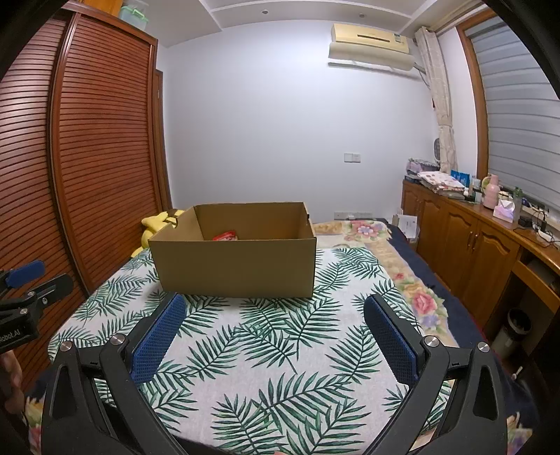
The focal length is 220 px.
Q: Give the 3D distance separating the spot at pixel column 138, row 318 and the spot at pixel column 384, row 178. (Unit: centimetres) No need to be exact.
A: roughly 231cm
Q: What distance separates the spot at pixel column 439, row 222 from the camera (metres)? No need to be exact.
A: 1.35m or so.
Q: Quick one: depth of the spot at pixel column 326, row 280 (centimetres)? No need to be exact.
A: It's 44cm away.
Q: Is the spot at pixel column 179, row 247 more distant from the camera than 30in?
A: No
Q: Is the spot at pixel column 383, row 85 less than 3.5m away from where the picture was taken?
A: Yes
